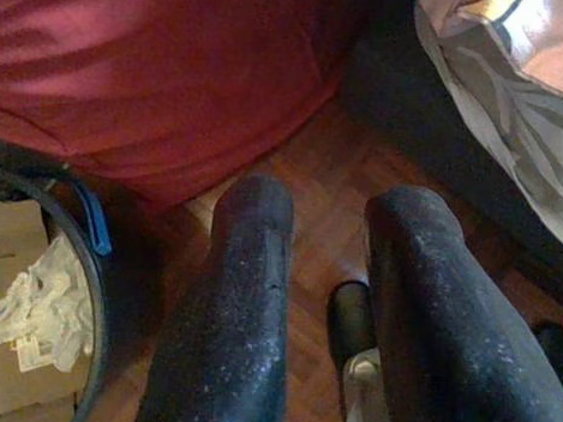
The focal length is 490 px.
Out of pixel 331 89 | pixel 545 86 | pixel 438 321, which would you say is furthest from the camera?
pixel 331 89

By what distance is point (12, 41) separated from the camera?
25.0 cm

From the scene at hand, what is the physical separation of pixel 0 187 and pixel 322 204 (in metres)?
0.378

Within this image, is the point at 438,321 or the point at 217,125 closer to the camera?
the point at 438,321

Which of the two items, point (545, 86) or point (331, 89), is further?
point (331, 89)

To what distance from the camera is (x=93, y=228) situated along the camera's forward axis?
429mm

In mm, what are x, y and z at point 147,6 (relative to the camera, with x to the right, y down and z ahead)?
(-83, -126, 293)

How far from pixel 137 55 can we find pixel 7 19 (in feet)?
0.330

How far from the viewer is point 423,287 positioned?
2.66 inches

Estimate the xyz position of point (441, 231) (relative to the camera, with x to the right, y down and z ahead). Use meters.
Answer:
(0.026, 0.003, 0.078)

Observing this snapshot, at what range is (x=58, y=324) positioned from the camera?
19.87 inches

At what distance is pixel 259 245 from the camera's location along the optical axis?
0.074 meters

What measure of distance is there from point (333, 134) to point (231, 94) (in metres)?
0.236

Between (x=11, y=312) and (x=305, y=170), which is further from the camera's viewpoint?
(x=305, y=170)

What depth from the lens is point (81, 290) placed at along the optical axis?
1.640 ft

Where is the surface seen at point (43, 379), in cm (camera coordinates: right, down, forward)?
(-24.9, 17.6, 52.2)

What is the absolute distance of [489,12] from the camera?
228 millimetres

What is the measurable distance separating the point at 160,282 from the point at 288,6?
40.5 centimetres

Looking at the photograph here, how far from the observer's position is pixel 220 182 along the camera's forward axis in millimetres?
655

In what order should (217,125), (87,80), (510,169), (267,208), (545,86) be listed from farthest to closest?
(217,125)
(510,169)
(87,80)
(545,86)
(267,208)

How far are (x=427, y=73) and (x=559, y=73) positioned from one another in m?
0.184

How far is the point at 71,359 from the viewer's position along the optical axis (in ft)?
1.639

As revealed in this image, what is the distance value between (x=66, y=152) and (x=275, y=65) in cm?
21.3
